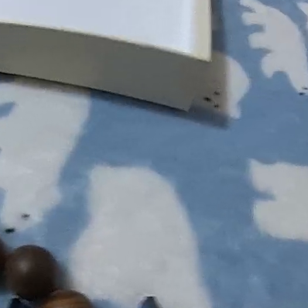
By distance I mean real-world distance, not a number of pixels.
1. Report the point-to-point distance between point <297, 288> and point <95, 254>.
8.8 cm
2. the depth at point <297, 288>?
13.9 cm
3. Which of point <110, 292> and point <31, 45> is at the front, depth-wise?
Point <110, 292>
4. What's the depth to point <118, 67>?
15.6 cm
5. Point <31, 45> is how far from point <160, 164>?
7.7 cm
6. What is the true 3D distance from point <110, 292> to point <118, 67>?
9.4 cm
